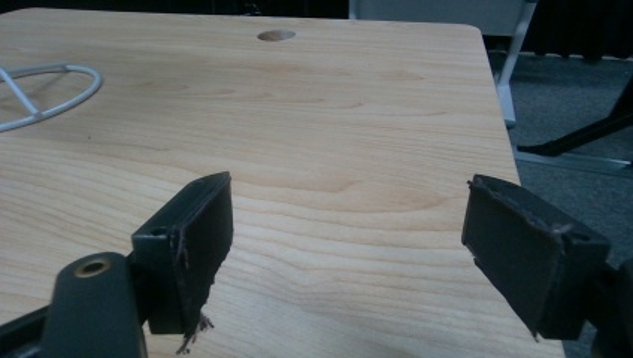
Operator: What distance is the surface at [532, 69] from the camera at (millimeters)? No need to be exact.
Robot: approximately 1728mm
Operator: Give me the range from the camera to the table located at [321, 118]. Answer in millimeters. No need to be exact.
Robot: approximately 252mm
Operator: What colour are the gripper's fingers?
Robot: Black
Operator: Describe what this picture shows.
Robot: Two worn black gripper fingers are held open over a light wood-grain tabletop with a round hole near its far edge and part of a white wire object on the left.
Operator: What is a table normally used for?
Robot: Putting things on or working at
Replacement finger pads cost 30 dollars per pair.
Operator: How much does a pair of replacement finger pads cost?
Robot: A pair of replacement finger pads costs 30 dollars.
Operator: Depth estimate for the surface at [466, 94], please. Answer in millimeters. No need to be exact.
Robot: approximately 274mm
